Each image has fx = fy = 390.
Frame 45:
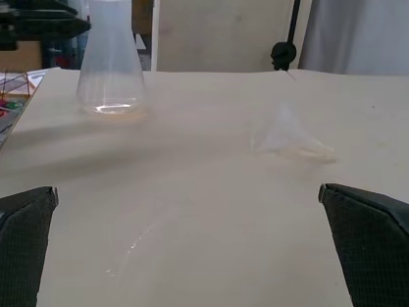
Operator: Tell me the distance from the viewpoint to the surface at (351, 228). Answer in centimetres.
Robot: 9.0 cm.
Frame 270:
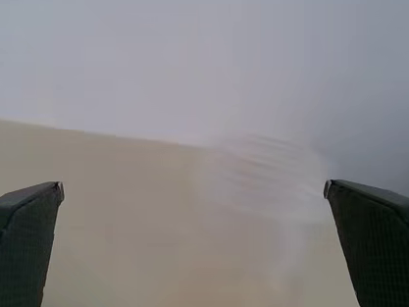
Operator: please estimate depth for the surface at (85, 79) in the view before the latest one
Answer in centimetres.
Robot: 43.5 cm.
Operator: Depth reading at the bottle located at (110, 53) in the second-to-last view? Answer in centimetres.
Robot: 42.0 cm.
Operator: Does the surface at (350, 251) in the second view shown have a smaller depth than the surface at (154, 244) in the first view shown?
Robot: Yes.
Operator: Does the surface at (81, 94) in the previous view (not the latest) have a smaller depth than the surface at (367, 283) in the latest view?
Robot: No.
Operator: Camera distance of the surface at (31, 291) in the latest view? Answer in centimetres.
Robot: 7.4 cm.
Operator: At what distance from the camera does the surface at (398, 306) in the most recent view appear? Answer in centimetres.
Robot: 7.3 cm.
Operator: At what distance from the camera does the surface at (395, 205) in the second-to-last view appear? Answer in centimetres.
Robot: 8.1 cm.
